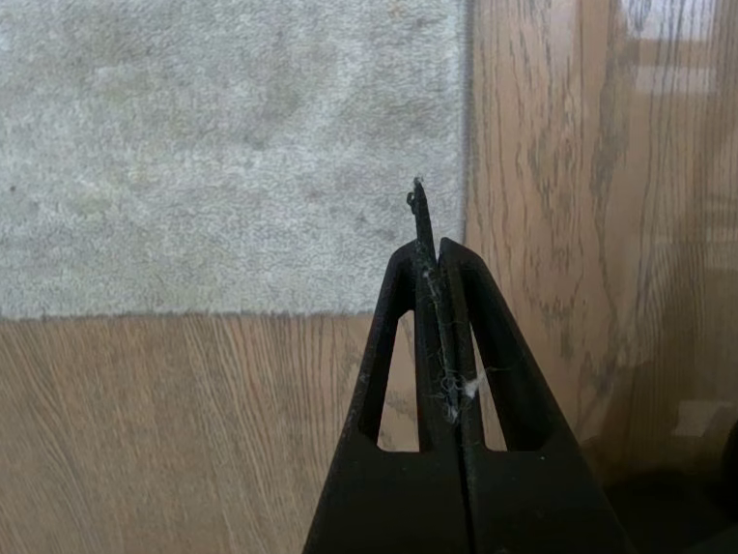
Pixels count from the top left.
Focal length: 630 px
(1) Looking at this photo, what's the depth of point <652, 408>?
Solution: 54.2 cm
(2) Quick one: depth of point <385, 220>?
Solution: 46.4 cm
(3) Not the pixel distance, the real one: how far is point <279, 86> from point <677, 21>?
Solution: 27.3 cm
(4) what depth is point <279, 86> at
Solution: 43.5 cm
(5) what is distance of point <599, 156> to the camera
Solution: 45.7 cm
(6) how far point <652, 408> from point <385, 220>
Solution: 29.5 cm
